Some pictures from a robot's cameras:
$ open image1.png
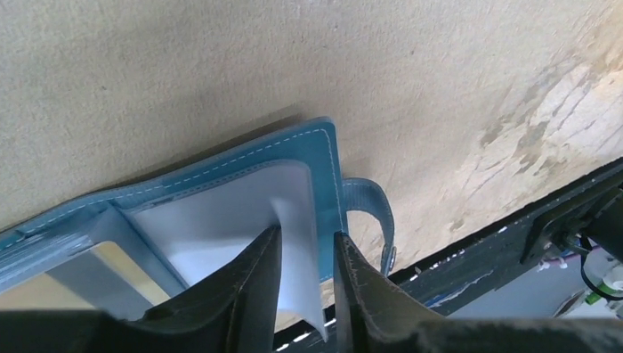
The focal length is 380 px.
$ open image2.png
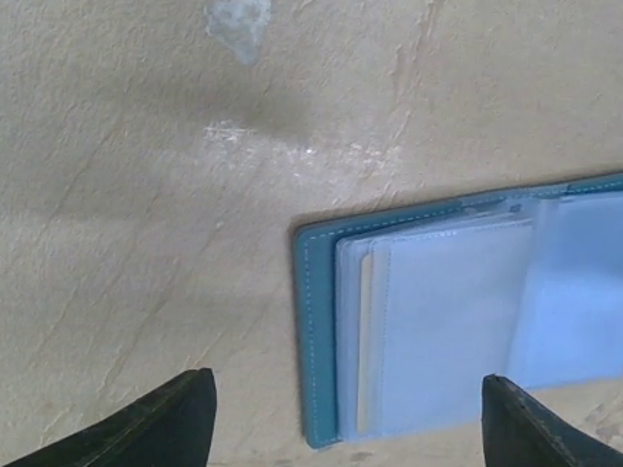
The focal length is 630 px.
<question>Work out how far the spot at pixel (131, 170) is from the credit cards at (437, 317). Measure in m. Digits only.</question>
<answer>0.114</answer>
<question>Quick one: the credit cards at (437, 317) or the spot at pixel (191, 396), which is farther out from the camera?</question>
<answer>credit cards at (437, 317)</answer>
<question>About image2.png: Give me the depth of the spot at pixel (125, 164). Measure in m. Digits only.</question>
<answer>0.175</answer>
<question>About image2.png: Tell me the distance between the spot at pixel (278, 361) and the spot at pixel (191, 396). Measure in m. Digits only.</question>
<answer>0.101</answer>
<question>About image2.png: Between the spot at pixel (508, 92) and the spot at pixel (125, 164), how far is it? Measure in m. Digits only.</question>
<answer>0.117</answer>
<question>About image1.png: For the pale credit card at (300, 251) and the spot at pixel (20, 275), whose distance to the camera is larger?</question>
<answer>pale credit card at (300, 251)</answer>
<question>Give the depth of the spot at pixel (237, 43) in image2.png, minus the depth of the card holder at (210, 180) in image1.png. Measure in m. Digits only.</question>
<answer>0.042</answer>
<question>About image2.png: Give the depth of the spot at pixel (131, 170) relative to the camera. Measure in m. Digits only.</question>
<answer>0.176</answer>
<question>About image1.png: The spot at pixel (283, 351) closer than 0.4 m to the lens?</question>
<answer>Yes</answer>
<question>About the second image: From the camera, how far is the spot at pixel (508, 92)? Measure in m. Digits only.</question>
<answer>0.197</answer>
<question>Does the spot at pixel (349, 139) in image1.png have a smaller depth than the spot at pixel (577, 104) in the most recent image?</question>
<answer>Yes</answer>
